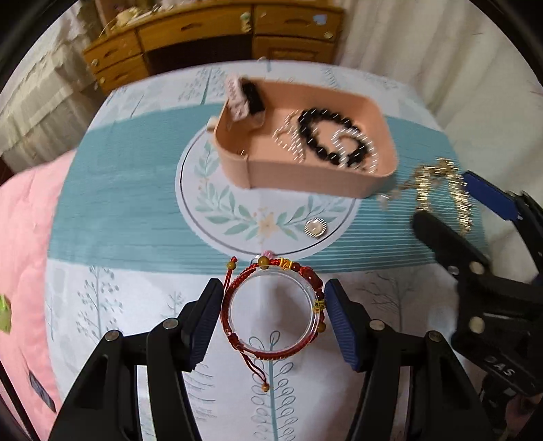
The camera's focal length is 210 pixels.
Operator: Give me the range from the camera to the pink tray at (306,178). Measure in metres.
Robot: Its depth is about 0.18 m.
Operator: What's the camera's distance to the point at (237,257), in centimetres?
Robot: I'd say 18 cm.
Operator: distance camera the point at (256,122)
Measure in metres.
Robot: I'd estimate 0.23 m.
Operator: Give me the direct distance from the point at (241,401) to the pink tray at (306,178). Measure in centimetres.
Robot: It comes to 21 cm.
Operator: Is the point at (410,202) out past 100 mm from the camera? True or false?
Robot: true
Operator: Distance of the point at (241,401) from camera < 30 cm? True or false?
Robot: true
